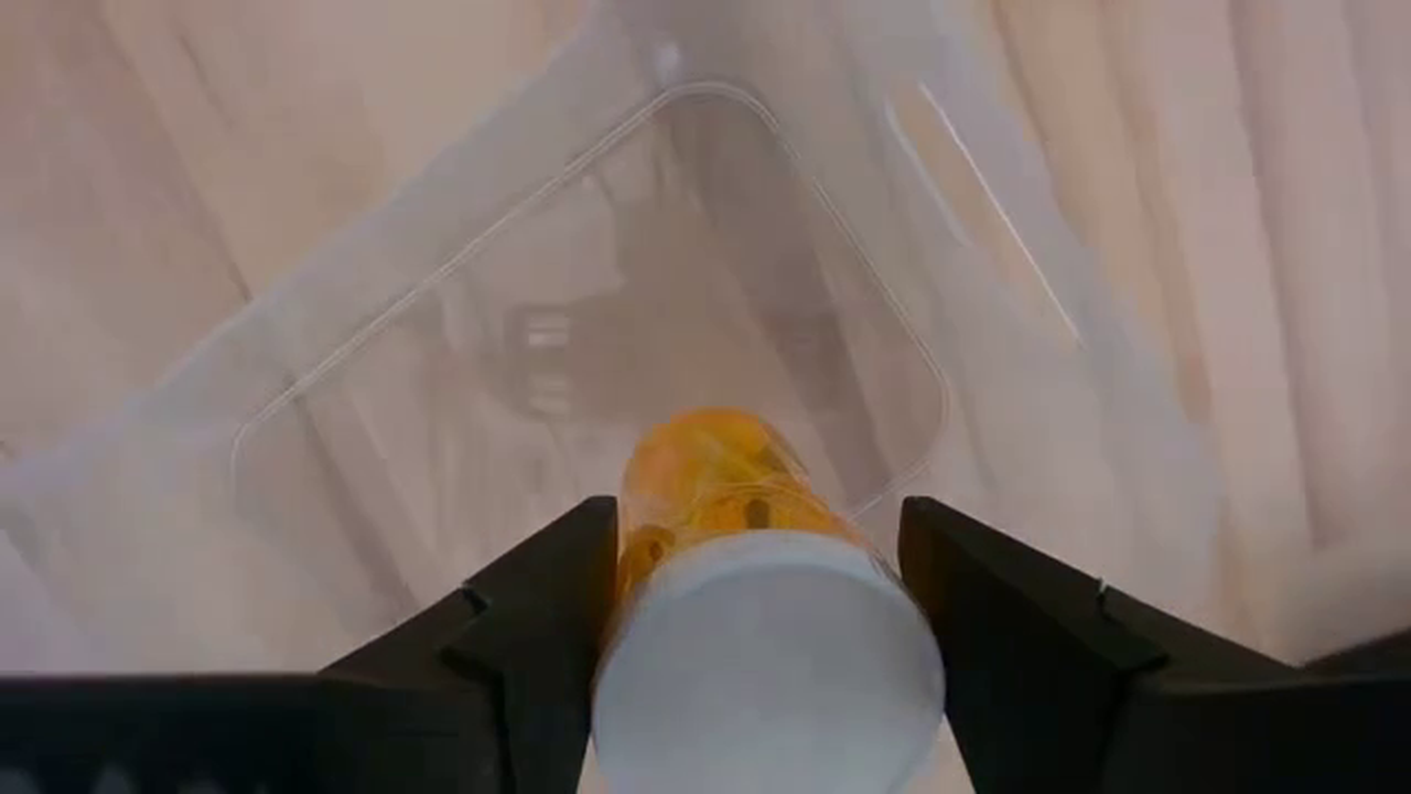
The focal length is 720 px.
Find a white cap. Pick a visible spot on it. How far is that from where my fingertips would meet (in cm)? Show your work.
Where the fingertips would meet: at (773, 523), depth ≈ 10.9 cm
White cap: at (772, 687), depth ≈ 8.4 cm
Forward = object depth − fingertip depth = 8.4 − 10.9 = -2.5 cm
Right of the fingertips ≈ -0.2 cm
Down from the fingertips ≈ 1.5 cm
Straight-line distance = √(forward² + right² + down²) = √((-2.5)² + (-0.2)² + 1.5²) = 2.9 cm
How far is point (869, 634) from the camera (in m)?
0.08
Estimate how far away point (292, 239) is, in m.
0.18
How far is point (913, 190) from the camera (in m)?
0.18
